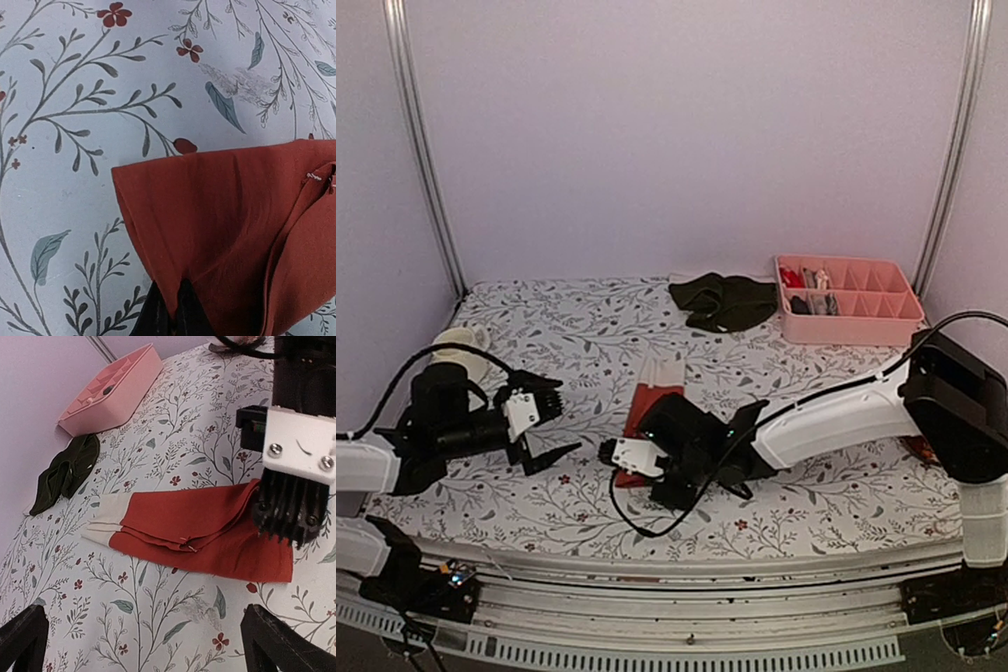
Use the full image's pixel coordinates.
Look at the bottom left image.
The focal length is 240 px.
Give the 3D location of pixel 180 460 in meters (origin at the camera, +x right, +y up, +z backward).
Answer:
(0.018, 0.064, -0.347)

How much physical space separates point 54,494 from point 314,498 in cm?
48.1

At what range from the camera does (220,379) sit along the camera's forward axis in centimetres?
43.4

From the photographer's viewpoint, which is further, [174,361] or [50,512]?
[174,361]

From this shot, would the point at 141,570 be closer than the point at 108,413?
Yes

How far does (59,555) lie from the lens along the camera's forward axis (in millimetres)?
363

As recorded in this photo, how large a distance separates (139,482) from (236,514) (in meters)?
0.177

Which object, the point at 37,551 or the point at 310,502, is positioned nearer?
the point at 310,502

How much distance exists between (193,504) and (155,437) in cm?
20.0

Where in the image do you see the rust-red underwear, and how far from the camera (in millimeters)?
(202, 528), 246 millimeters

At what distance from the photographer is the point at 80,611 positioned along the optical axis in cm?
27.2

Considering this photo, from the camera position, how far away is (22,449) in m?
0.533

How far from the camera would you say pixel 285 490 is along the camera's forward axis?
9.5cm

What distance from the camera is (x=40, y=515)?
0.488m

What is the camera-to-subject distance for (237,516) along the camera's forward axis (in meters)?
0.233

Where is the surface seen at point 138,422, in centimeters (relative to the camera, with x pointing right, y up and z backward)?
(-6.2, 17.6, -49.2)

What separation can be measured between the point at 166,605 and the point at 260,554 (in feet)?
0.340

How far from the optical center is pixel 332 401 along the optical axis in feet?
0.408
